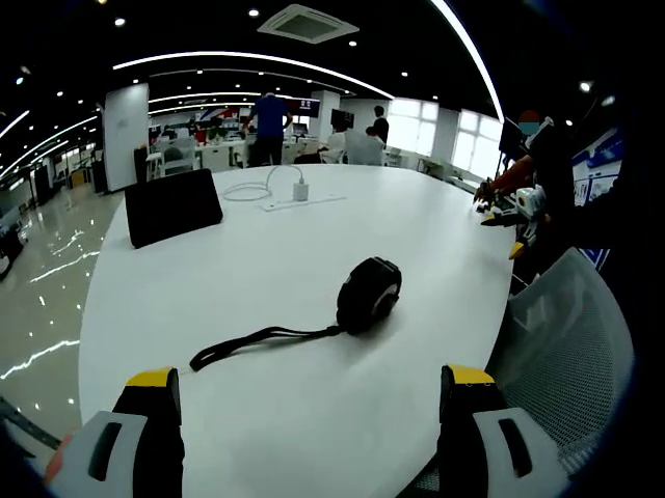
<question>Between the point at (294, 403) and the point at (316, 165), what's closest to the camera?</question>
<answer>The point at (294, 403).</answer>
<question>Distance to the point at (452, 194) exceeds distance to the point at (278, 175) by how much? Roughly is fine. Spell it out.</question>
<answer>Thirty-one centimetres.</answer>
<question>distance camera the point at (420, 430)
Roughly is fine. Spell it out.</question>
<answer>Sixteen centimetres.</answer>
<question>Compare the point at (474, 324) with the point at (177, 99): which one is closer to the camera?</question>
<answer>The point at (474, 324).</answer>
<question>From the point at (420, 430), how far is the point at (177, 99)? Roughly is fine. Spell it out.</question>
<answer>Seven hundred thirty-three centimetres.</answer>
